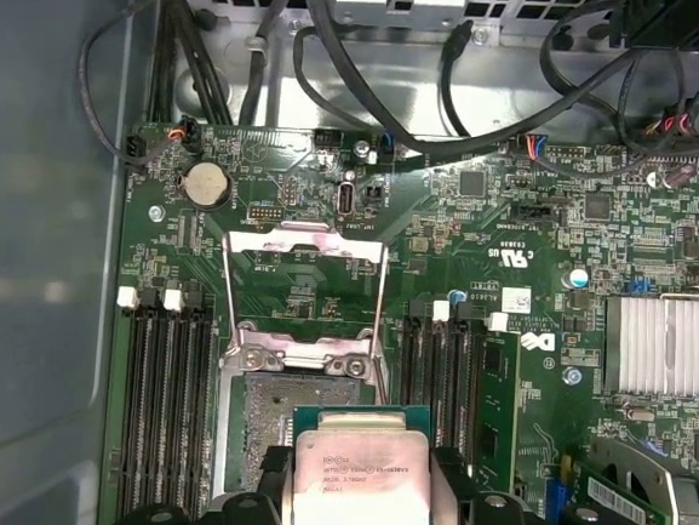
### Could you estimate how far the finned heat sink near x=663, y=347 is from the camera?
~8.3 inches.

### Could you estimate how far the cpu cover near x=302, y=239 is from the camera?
~8.6 inches.

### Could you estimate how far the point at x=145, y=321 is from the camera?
~8.4 inches.

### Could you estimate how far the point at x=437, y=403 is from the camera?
~8.4 inches.

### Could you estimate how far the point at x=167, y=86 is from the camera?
~9.6 inches.

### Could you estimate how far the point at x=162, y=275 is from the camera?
~8.7 inches.

